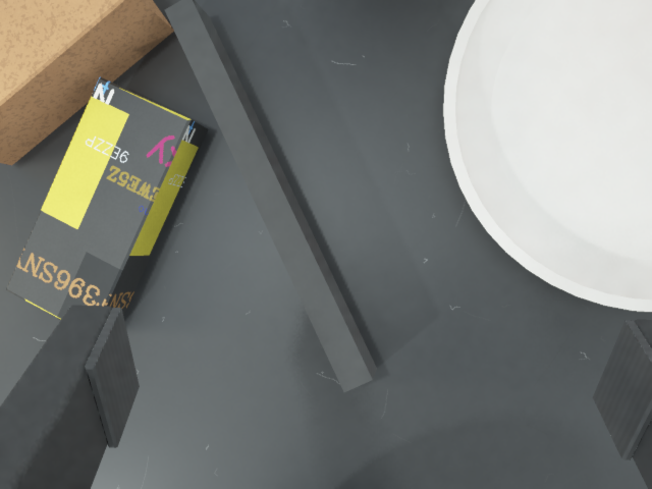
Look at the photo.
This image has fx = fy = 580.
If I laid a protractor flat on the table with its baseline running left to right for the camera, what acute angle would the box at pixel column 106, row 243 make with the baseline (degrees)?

64

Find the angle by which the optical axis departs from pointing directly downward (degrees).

9

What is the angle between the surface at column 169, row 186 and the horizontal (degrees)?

90

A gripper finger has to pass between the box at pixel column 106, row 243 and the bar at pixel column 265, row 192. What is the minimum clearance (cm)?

0.8

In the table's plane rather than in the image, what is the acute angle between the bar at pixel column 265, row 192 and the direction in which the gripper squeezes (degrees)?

63

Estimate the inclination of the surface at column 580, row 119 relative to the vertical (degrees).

90

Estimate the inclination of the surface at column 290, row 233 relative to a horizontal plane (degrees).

0

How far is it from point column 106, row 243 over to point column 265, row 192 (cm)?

6.0

